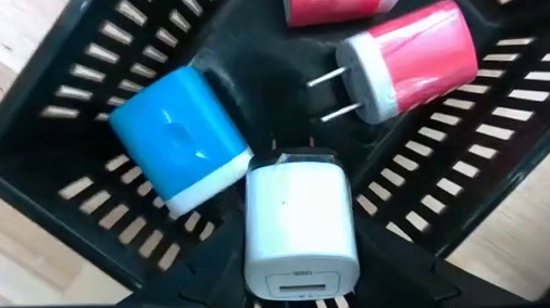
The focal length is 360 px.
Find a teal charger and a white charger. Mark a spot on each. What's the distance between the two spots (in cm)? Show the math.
Teal charger: at (175, 128), depth ≈ 11.3 cm
White charger: at (300, 262), depth ≈ 8.7 cm
Gap across the image ≈ 5.2 cm
Depth gap = 11.3 - 8.7 = 2.6 cm
Total distance = √(gap across the image² + depth gap²) = √(5.2² + 2.6²) = 5.8 cm
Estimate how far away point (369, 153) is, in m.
0.147
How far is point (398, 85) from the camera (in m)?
0.111
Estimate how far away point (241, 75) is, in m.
0.138
